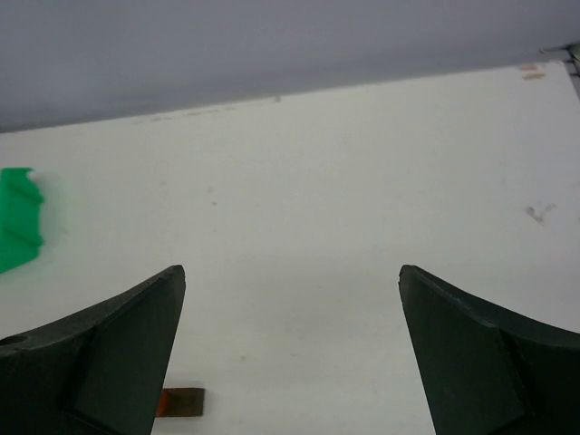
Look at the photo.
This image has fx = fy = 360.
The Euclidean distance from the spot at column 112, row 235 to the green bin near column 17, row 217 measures 0.152 meters.
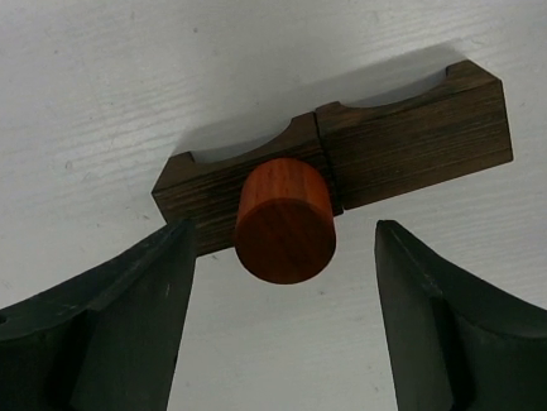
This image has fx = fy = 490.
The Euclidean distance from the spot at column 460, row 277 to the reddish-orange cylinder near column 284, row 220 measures 0.058 meters.
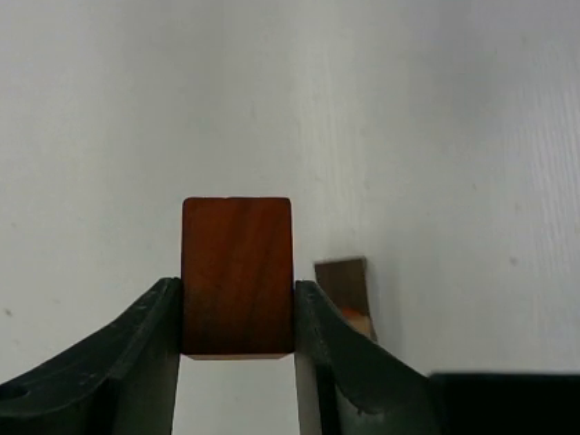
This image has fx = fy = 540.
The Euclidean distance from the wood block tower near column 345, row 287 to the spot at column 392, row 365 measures 0.265 meters.
